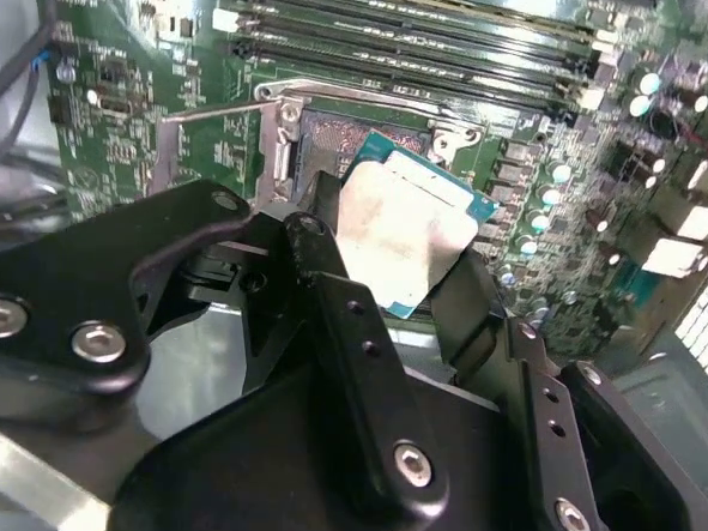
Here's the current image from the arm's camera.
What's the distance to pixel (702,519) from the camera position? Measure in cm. Around 8.4 cm.
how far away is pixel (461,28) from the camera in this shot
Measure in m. Approximately 0.191 m.
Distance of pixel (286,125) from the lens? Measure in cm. Looks like 21.1 cm.
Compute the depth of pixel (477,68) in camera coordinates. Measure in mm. About 200 mm from the camera.
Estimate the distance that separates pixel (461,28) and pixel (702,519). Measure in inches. Looks like 7.1 in.
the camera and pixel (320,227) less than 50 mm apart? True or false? false
